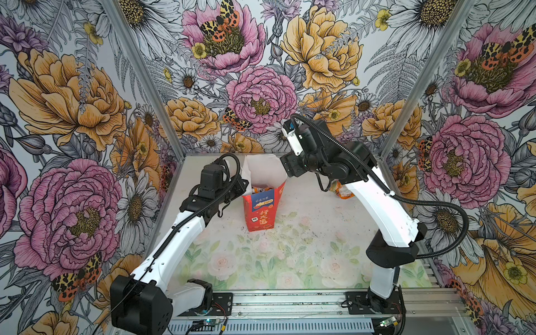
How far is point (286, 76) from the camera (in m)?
0.94
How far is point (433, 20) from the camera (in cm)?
77.8
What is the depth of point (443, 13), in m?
0.76
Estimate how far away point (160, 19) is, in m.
0.77
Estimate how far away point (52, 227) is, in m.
0.54
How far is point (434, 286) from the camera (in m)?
0.82
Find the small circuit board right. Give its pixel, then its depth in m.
(384, 323), 0.725 m
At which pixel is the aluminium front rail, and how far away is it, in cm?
(324, 302), 77.0 cm
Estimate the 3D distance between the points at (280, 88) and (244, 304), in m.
0.90
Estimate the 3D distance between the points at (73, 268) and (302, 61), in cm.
104.6
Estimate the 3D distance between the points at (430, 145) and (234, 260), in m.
0.96
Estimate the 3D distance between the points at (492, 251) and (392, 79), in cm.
73.7
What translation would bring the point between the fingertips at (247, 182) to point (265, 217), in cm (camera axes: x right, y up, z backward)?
6.4, -14.1, -5.4
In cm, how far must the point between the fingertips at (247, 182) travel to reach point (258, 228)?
22.2
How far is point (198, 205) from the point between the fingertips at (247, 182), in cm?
26.8
